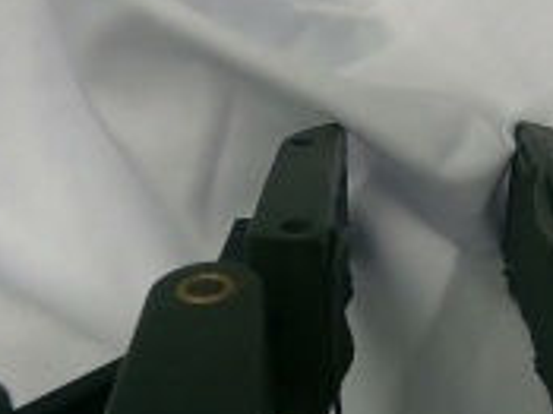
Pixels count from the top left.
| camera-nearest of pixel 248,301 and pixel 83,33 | Pixel 248,301 |
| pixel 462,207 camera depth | 98 millimeters |
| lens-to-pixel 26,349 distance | 103 millimeters |
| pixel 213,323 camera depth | 70 millimeters |
